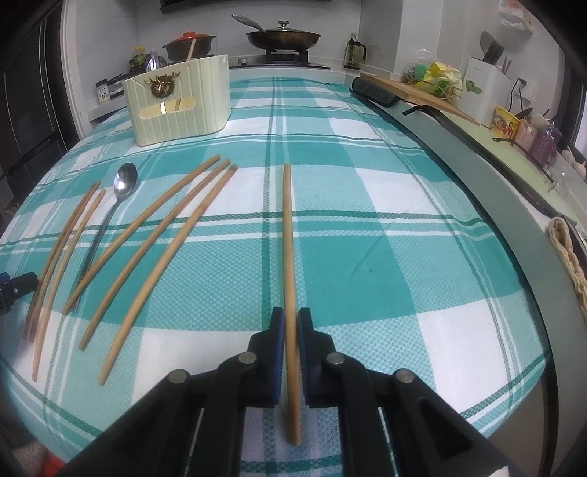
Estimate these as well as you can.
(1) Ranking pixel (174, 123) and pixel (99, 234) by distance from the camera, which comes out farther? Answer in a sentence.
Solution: Pixel (174, 123) is further.
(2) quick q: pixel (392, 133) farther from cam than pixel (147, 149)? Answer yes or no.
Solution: Yes
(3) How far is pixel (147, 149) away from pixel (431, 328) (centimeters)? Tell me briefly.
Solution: Roughly 41.2 centimetres in a straight line.
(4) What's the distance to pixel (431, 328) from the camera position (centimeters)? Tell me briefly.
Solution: Depth: 12.1 centimetres.
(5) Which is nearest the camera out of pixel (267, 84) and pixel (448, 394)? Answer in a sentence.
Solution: Pixel (448, 394) is in front.
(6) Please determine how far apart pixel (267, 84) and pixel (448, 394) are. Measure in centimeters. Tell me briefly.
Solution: Roughly 79.7 centimetres in a straight line.
